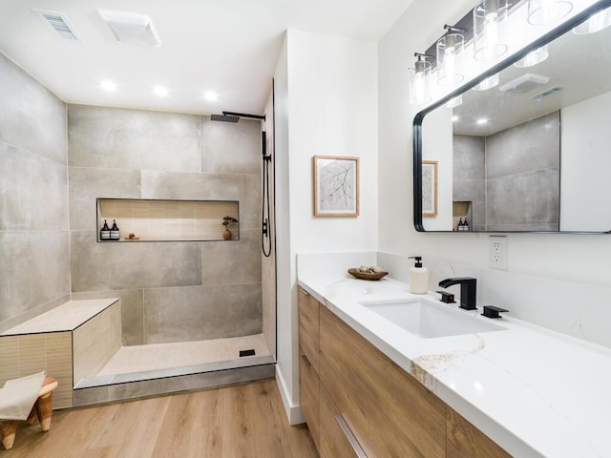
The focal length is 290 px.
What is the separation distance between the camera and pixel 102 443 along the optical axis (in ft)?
5.74

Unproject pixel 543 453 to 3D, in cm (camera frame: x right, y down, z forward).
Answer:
(32, 30, 39)

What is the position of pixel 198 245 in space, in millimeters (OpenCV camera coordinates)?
(-1186, 184, 3168)

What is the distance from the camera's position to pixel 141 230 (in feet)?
10.4

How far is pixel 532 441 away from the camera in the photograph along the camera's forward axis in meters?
0.41

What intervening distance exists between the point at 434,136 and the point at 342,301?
0.96 m

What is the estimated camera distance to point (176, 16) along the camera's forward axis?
5.59ft

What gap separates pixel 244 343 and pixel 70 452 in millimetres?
1576

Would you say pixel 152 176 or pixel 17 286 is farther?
pixel 152 176

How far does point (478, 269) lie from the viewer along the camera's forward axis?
46.6 inches

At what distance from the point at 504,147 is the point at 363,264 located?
1.06m

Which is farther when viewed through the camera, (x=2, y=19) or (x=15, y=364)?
(x=15, y=364)

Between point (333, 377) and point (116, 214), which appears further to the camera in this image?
point (116, 214)

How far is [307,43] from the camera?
72.9 inches

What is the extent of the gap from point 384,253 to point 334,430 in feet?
3.40

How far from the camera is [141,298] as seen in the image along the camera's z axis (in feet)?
9.96

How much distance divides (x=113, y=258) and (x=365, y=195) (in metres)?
2.66

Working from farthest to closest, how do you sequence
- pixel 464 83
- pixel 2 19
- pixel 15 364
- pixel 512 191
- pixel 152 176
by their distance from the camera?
pixel 152 176 → pixel 15 364 → pixel 2 19 → pixel 464 83 → pixel 512 191

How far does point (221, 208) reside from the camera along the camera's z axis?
340 cm

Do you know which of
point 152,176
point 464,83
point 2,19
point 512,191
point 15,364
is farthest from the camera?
point 152,176

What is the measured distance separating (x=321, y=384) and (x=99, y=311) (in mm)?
2235

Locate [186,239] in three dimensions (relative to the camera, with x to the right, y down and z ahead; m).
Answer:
(-1.35, 0.12, 3.26)

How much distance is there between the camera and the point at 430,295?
1.38m
